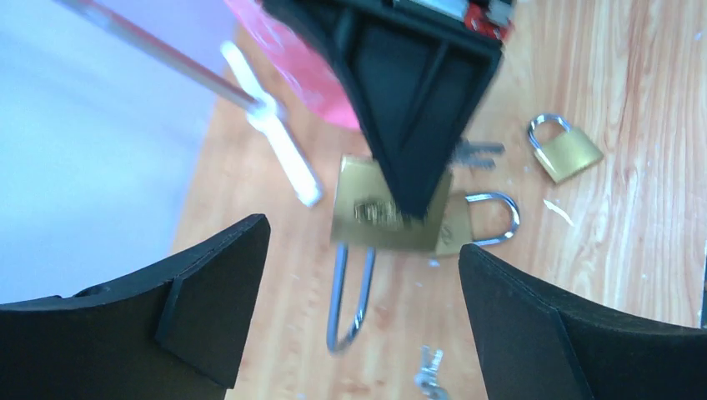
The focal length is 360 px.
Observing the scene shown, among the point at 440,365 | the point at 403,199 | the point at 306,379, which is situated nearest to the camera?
the point at 403,199

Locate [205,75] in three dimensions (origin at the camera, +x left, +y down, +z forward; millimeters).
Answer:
(201, -167, 465)

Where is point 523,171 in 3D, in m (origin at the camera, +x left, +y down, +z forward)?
(-0.171, -0.034, 0.376)

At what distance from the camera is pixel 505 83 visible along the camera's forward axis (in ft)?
1.336

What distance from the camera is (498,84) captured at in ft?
1.351

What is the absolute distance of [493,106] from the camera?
16.08 inches

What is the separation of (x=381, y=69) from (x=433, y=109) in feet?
0.092

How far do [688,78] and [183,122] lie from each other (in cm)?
69.0

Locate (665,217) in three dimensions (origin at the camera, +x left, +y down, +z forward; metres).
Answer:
(-0.266, 0.012, 0.309)

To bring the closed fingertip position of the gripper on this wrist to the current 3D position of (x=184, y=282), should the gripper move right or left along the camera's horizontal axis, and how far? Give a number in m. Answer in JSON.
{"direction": "left", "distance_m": 0.042}

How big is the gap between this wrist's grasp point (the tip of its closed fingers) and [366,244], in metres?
0.033

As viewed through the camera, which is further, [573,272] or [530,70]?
[530,70]

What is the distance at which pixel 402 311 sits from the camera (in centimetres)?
40.3

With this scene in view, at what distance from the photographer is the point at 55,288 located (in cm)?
50.7

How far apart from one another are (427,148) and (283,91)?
47.9 centimetres

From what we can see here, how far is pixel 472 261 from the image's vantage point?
133mm

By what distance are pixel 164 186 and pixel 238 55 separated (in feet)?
0.865

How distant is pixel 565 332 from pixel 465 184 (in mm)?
343

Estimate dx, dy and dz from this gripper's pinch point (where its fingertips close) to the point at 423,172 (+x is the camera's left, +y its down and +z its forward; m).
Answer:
(-0.029, -0.033, 0.014)

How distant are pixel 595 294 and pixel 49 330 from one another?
0.377 metres

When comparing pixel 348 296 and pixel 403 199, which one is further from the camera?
pixel 348 296

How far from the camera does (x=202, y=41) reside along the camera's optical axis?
0.646 meters

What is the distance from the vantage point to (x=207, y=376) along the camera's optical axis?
0.099 metres

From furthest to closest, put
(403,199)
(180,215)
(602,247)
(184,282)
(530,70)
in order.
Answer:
(180,215) > (530,70) > (602,247) > (403,199) > (184,282)

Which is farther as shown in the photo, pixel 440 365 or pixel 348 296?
pixel 348 296

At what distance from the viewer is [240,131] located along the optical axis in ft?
2.012

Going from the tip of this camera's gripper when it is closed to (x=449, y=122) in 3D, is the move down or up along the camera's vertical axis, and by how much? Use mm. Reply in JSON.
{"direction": "up", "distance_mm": 53}
